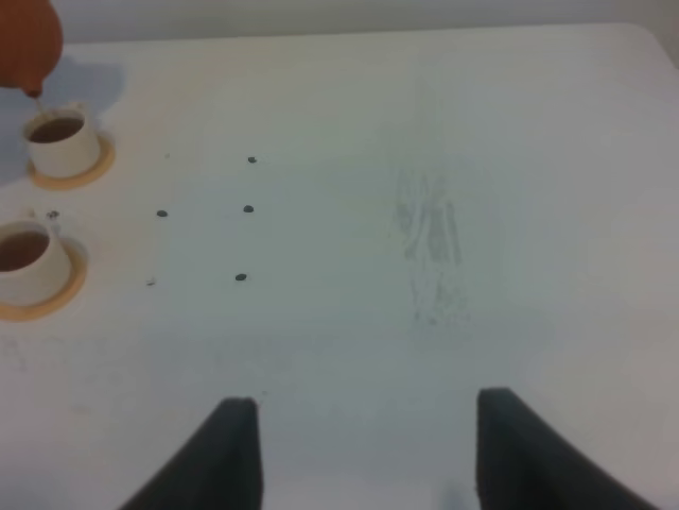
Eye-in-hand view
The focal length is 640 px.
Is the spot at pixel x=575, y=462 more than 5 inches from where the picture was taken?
no
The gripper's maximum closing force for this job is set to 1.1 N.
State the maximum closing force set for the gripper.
The maximum closing force is 1.1 N.
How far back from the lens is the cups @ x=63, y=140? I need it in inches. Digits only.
19.7
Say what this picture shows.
Two white cups of dark liquid sit on round tan coasters at the left of a pale tabletop, with a reddish-brown object above one of them and two dark gripper fingers in the foreground.
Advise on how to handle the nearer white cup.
Keep it upright and move it slowly so the liquid inside doesn't spill.
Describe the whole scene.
A pale, mostly empty table fills the view, with a few small dark spots and some grey scuff marks on its surface. At the left, two white cups holding dark liquid rest on round tan coasters, and a rounded reddish-brown object hangs over the farther cup. Two dark, blurry gripper fingers reach in from the bottom edge.
